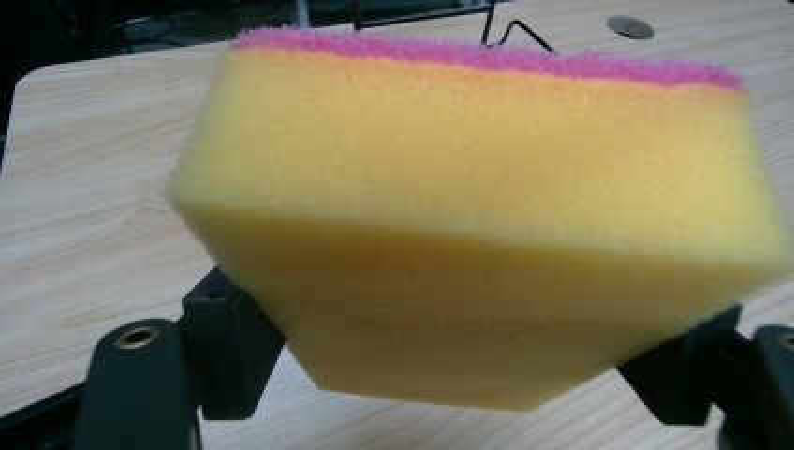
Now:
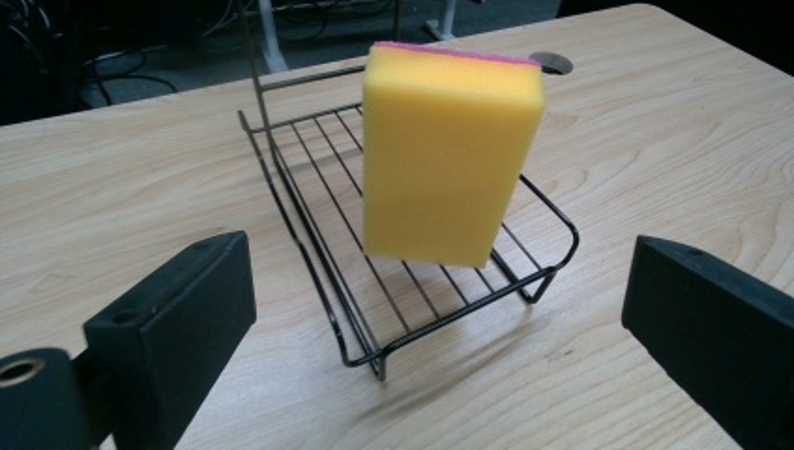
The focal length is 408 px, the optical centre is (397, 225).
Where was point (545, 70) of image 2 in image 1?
[625, 34]
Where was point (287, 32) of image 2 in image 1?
[317, 4]
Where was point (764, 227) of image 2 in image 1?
out of view
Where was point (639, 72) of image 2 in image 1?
[724, 40]
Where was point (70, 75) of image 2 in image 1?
[101, 37]
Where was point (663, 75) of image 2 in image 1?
[751, 45]
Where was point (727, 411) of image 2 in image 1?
on the gripper
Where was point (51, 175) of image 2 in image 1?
[132, 111]
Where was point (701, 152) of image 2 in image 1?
out of view
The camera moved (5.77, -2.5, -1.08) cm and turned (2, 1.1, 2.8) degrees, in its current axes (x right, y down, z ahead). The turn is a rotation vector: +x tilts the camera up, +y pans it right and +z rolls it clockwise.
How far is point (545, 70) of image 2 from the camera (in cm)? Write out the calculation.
Match in image 1: (625, 34)
Lens distortion: small
With the camera's turn undone = (625, 34) rotated by (-2, -1.1, -2.8) degrees = (602, 43)
Parallax in x = 602 − 545 = 57 px
Pixels from centre = 602 − 397 = 205 px
Depth = (focal length × move right − pixels from centre × move ahead) ÷ parallax = (408 × 5.77 − 205 × (-1.08)) ÷ 57 = (2354.16 − (-221.4)) ÷ 57 = 2575.56 ÷ 57 = 45.2 cm
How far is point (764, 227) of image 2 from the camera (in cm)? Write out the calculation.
Match in image 1: out of view, so can't triangulate
Estimated depth ≈ 31.5 cm
